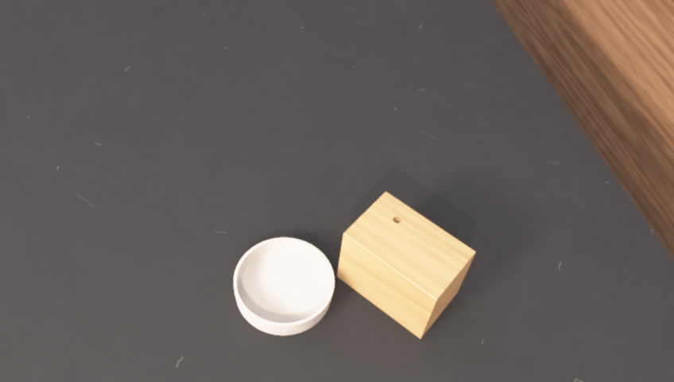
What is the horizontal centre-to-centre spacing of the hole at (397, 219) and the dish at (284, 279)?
10.5 cm.
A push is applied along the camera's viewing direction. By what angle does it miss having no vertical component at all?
52 deg.
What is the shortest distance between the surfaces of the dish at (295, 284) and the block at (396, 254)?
0.7 cm.
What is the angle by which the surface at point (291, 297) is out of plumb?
90 deg.
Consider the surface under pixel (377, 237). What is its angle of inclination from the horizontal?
0 deg.
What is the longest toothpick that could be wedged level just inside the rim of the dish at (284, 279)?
8.8 cm.
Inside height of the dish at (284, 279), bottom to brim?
1.7 cm.
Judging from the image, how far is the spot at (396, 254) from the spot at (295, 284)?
11.2 cm.
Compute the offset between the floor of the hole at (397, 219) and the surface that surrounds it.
0.6 cm.
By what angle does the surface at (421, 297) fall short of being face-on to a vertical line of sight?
90 deg.
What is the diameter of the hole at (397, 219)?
0.7 cm.
